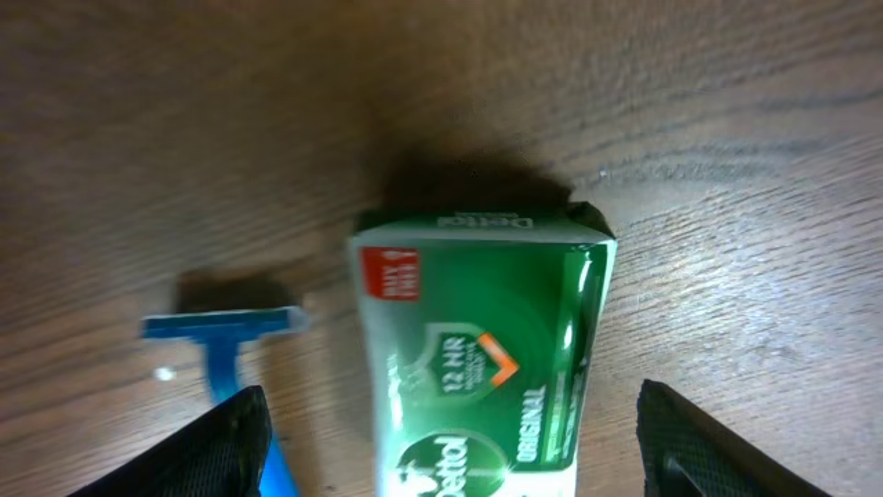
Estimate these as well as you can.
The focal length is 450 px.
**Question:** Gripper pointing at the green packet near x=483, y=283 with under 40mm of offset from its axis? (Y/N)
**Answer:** Y

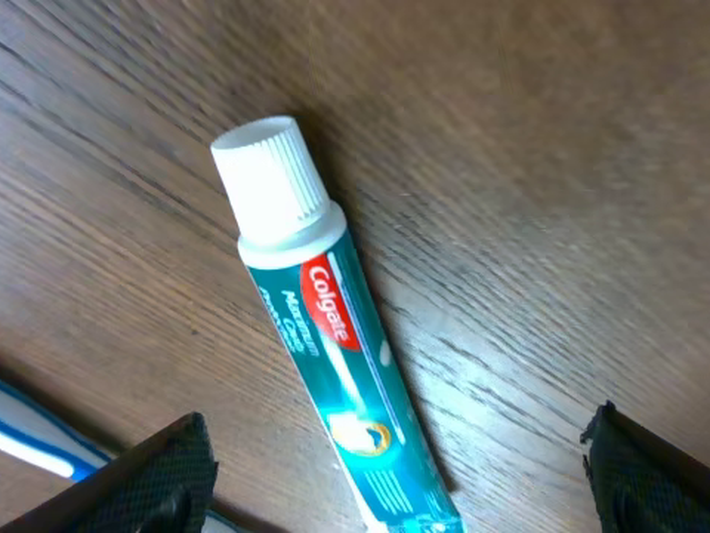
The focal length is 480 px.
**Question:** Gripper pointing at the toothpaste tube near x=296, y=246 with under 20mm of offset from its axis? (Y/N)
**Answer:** N

